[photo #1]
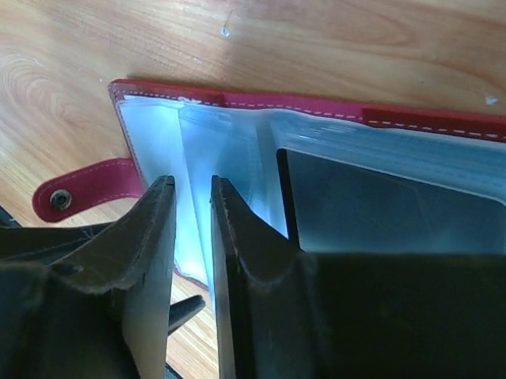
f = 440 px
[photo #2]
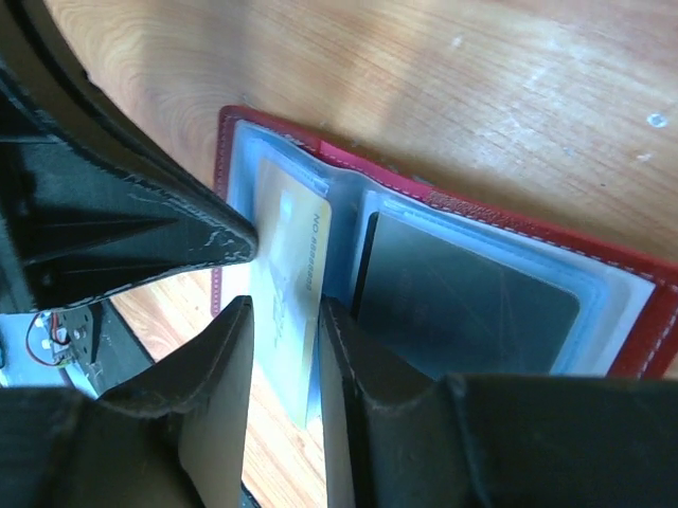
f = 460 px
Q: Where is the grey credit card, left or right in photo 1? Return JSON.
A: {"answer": "right"}
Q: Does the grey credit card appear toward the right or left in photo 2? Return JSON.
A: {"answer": "right"}
